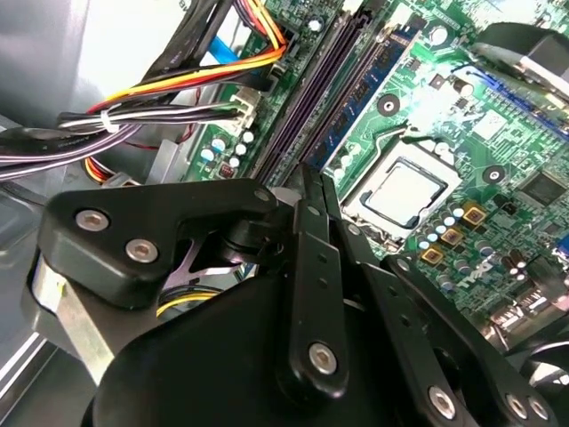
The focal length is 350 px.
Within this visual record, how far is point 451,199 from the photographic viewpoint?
21.1cm

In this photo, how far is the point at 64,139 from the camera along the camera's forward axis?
0.499 feet

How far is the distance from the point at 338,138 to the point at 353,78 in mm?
33

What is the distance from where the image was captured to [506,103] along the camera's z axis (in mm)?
180

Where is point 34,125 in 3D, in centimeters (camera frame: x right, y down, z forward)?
(-16.8, -5.7, 23.4)

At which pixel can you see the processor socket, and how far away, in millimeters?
(404,190), 206 millimeters

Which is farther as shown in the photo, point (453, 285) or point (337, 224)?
point (453, 285)

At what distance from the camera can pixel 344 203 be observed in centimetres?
21.7

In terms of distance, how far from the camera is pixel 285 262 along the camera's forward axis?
0.10 metres

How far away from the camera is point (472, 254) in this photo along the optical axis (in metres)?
0.23

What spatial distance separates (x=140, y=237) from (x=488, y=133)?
0.19 meters

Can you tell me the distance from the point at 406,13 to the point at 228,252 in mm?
125

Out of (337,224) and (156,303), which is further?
(337,224)

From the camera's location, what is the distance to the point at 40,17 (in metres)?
0.20

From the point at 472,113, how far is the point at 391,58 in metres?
0.05

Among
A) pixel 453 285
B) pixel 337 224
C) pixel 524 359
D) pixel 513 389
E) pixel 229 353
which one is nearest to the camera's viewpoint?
pixel 229 353

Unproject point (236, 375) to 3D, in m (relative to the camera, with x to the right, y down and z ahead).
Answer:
(-0.008, 0.029, 0.061)

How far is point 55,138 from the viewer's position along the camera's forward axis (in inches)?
5.90
